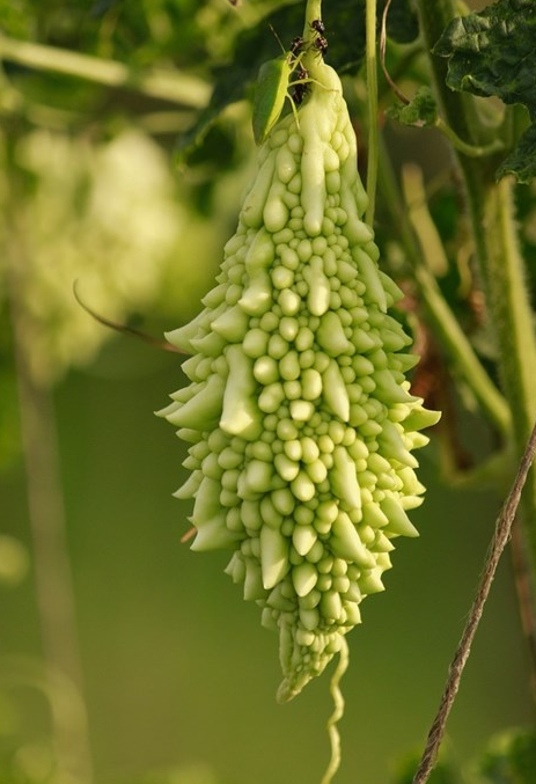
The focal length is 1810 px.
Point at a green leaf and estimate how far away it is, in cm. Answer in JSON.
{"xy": [417, 109], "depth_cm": 42.6}
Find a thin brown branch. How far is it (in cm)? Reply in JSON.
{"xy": [124, 327], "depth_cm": 47.5}
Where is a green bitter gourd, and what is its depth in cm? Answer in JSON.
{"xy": [300, 394], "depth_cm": 39.1}
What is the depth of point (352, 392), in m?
0.392
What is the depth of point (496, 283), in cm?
46.6
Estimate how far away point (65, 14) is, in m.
0.669
